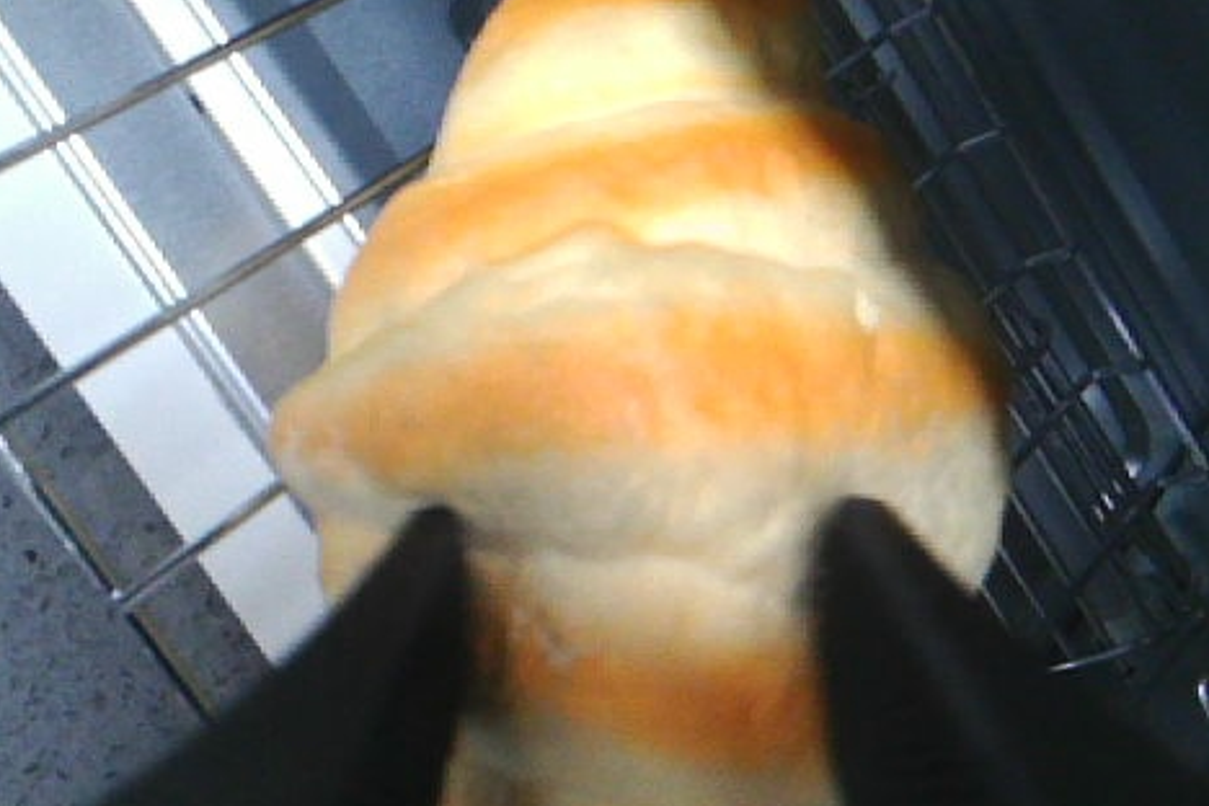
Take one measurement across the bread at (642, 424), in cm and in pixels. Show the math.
Physical size ~ 7.0 cm
Edges: (324, 559), (964, 289)
Size in the image = sqrt((964 - 324)**2 + (559 - 289)**2) = 695 px
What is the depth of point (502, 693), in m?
0.113
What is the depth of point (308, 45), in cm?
20.3
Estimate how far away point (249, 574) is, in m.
0.179
